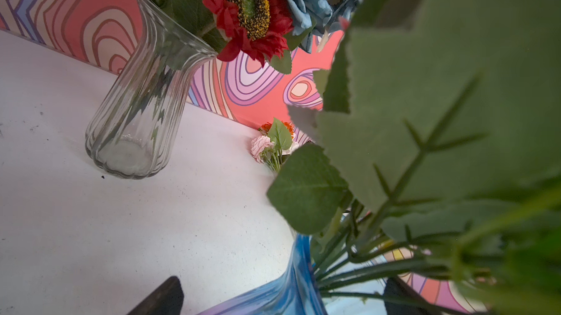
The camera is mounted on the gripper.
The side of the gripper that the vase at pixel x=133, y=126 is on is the left.
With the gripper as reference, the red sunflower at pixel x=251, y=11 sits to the left.
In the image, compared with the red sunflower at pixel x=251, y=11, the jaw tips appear lower.
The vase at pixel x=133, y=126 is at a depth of 262 millimeters.
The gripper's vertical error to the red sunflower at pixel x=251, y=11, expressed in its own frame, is 121 millimeters up.
